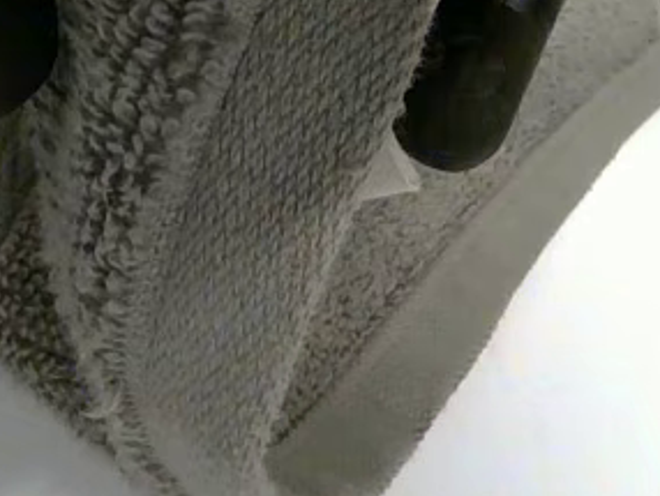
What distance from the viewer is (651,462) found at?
241 mm

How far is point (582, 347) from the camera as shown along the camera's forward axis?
0.798 ft

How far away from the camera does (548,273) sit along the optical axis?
0.246 meters

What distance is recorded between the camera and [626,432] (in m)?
0.241

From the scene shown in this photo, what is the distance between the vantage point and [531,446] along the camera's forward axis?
22.0 cm
